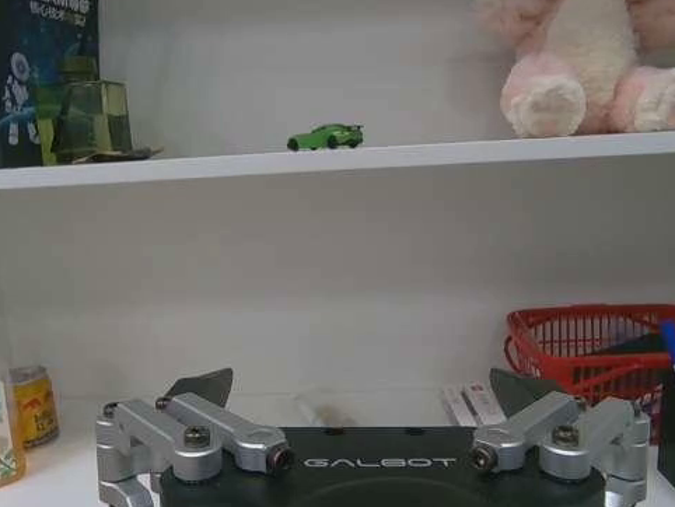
distance from camera to the point at x=142, y=300: 78.2 centimeters
the point at x=88, y=144 z distance from camera: 61.8 centimeters
the point at x=635, y=186 / the black book @ x=25, y=35 distance: 75.6 centimeters
